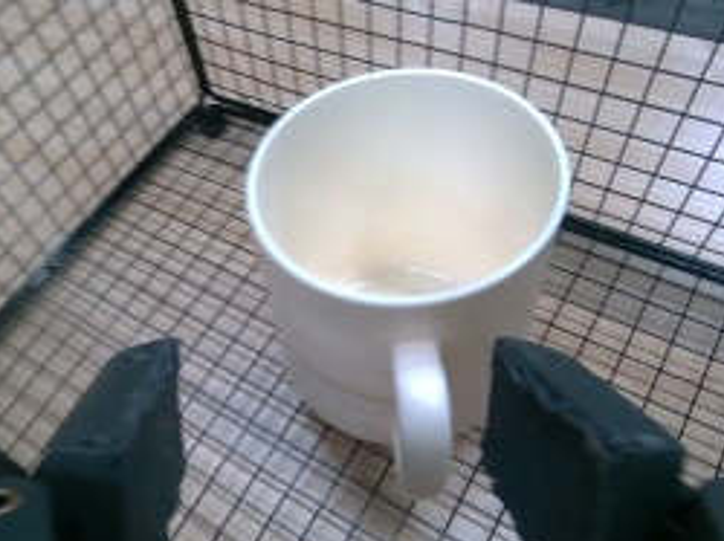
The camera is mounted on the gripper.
How wide is the cream mug from the gripper's point of view (millimeters)? 73 mm.
In the real world, how long is the cream mug (millimeters)? 109 mm.
